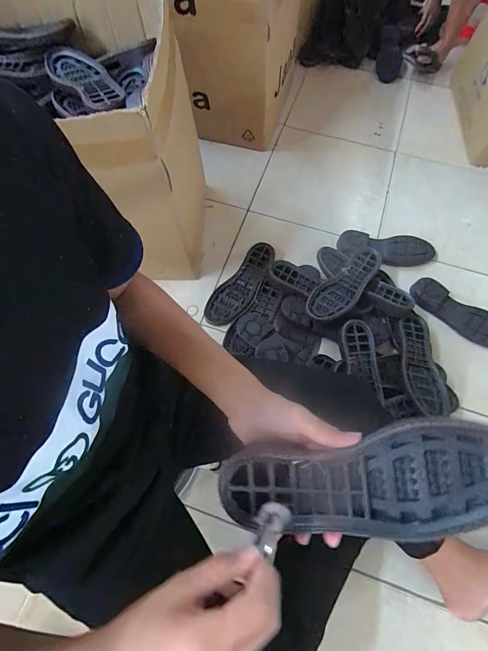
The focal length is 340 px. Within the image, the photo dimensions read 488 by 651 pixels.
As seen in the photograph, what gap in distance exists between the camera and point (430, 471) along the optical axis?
0.32 m

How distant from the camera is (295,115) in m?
1.20

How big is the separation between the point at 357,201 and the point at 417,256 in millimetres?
265

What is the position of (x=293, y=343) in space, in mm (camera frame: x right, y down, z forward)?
(126, 41, 869)

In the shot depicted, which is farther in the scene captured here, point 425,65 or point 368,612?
point 425,65

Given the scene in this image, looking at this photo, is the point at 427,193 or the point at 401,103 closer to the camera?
the point at 427,193

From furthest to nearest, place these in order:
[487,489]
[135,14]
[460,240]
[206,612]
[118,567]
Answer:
[460,240]
[135,14]
[118,567]
[487,489]
[206,612]

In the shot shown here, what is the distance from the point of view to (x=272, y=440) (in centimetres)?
37.0

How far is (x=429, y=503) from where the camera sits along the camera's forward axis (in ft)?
1.03

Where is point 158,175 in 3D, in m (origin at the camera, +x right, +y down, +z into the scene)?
(-0.153, -0.272, 0.607)

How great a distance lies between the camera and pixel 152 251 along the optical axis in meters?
0.73

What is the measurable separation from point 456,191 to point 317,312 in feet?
2.24

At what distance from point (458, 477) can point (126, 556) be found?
0.43 m

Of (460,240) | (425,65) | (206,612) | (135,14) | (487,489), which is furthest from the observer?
(425,65)

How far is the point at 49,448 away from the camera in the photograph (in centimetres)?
27.2

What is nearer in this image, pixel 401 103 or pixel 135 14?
pixel 135 14

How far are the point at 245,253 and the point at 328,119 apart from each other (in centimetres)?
68.3

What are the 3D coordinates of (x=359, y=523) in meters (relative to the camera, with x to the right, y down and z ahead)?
(0.105, 0.177, 0.321)

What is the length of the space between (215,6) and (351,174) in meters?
0.61

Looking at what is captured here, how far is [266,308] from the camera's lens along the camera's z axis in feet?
3.03

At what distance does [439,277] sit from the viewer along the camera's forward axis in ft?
3.20

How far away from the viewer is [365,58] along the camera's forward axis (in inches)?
62.66

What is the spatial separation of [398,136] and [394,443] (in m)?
1.27
